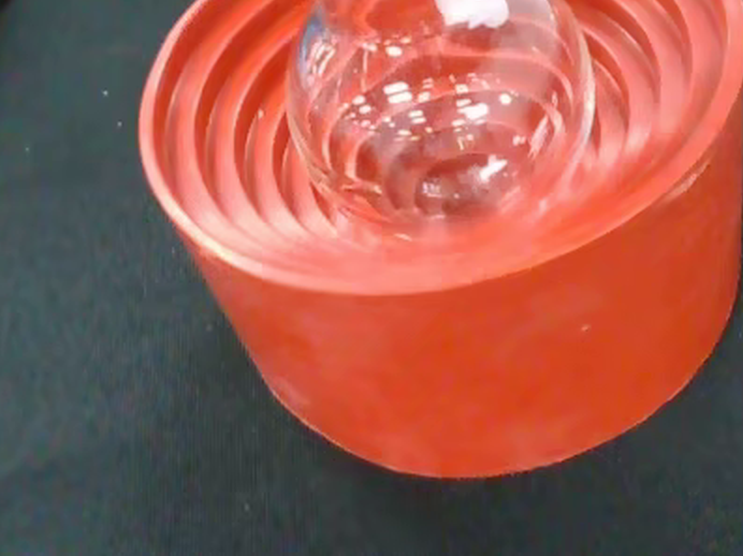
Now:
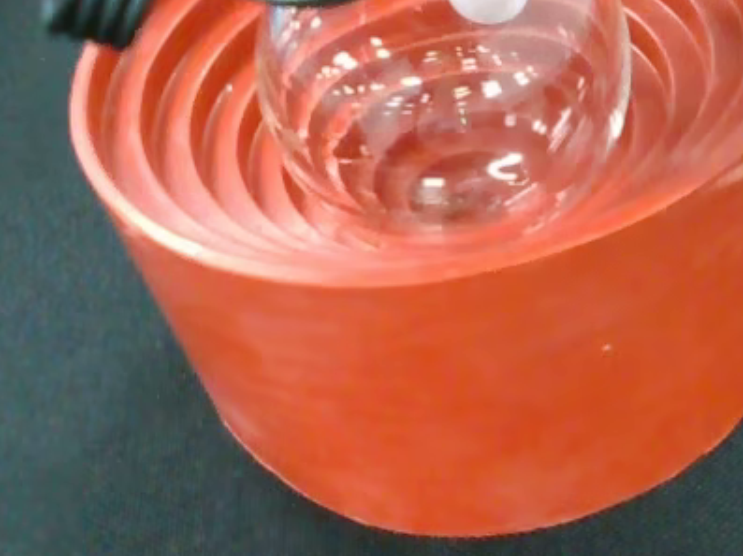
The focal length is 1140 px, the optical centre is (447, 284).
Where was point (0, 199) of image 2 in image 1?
[53, 203]
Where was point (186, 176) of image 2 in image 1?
[235, 196]
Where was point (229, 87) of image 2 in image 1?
[260, 112]
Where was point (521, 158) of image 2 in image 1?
[506, 164]
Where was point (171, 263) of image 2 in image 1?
[240, 278]
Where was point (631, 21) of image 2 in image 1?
[593, 42]
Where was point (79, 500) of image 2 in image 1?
[159, 463]
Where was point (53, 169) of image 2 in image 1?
[96, 174]
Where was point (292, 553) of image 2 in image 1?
[340, 497]
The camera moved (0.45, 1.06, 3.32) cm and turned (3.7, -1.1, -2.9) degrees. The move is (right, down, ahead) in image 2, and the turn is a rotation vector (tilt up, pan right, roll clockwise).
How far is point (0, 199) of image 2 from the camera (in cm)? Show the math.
In image 1: (53, 203)
Lens distortion: small
Without the rotation = (53, 203) rotated by (-3.7, 1.1, 2.9) degrees = (81, 258)
Shift in x = 81 - 0 = 81 px
Pixels from centre = 81 - 447 = -366 px
Depth = (focal length * move right - pixels from centre * move ahead) / shift = (1140 * 0.45 - (-366) * 3.32) / 81 = (513 - (-1215.12)) / 81 = 1728.12 / 81 = 21.3 cm
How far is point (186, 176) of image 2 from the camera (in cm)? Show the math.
In image 1: (235, 196)
Lens distortion: small
Without the rotation = (235, 196) rotated by (-3.7, 1.1, 2.9) degrees = (261, 260)
Shift in y = 260 - 176 = 84 px
Pixels from centre = 260 - 284 = -24 px
Depth = (focal length * move down - pixels from centre * move ahead) / shift = (1140 * 1.06 - (-24) * 3.32) / 84 = (1208.4 - (-79.68)) / 84 = 1288.08 / 84 = 15.3 cm
